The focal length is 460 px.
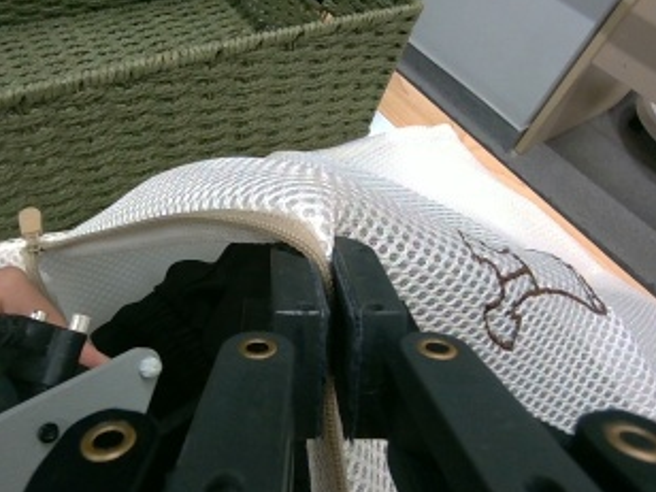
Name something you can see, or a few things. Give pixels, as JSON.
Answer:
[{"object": "white mesh bag", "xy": [469, 254]}]

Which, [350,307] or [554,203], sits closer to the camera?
[350,307]

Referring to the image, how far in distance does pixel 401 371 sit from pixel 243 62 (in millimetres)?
241

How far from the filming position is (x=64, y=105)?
0.21 metres

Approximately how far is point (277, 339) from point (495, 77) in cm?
151.5

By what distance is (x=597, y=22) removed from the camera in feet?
3.90

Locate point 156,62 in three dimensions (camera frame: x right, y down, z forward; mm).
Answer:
(-87, -93, 226)

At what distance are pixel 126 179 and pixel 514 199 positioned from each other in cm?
30.1

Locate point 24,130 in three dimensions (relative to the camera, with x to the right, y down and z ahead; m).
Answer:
(-0.148, -0.056, 0.210)

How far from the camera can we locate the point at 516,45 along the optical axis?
4.372 ft

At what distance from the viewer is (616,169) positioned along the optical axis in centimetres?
154.1

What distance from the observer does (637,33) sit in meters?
1.16

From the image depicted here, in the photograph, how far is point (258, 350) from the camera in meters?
0.07

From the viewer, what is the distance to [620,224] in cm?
139.4

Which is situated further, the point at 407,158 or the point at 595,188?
the point at 595,188

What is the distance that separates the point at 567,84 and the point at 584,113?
0.32 metres

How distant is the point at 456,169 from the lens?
1.306 ft

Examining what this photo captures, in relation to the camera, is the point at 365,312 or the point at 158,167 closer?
the point at 365,312
